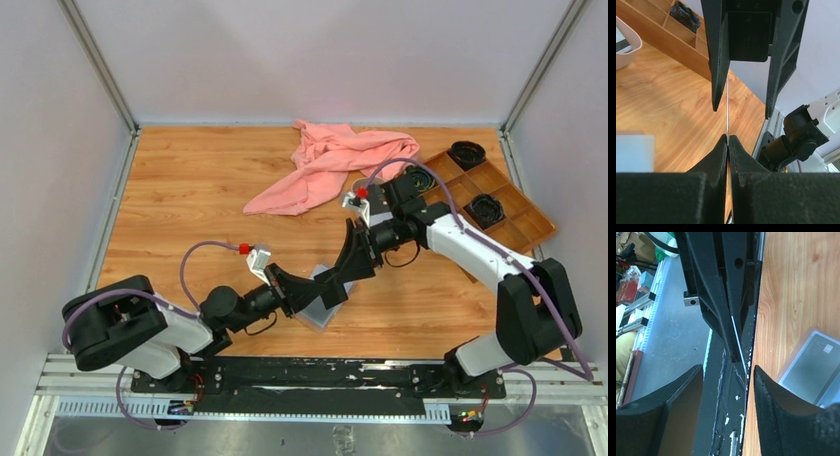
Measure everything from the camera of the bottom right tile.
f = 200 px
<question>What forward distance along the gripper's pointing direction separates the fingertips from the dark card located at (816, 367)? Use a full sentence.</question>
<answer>The fingertips would draw level with the dark card located at (816, 367) after a forward move of 67 mm.</answer>
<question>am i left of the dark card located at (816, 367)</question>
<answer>yes</answer>
